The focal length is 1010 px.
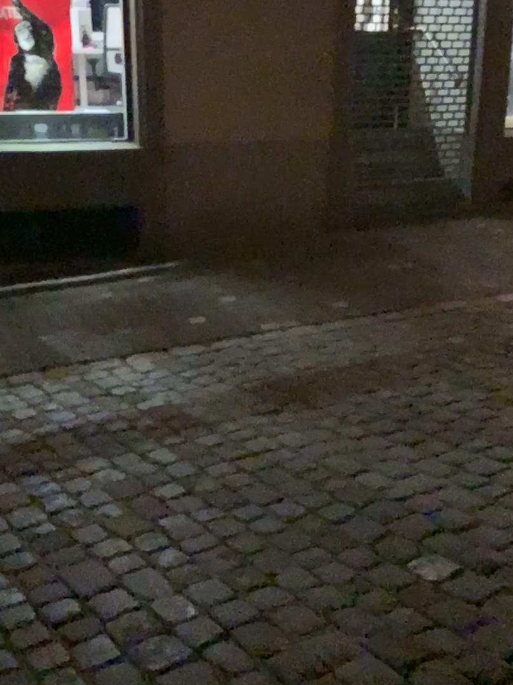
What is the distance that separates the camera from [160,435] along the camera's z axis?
4.19m

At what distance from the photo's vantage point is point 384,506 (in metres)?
3.36

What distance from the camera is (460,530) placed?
124 inches

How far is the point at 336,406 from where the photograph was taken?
173 inches

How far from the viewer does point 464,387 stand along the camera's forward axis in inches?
179

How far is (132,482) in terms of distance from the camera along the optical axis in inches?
146

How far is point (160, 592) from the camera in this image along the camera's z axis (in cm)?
287

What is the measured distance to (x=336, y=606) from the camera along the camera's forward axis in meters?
2.72

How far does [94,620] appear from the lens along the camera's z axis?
2739 millimetres
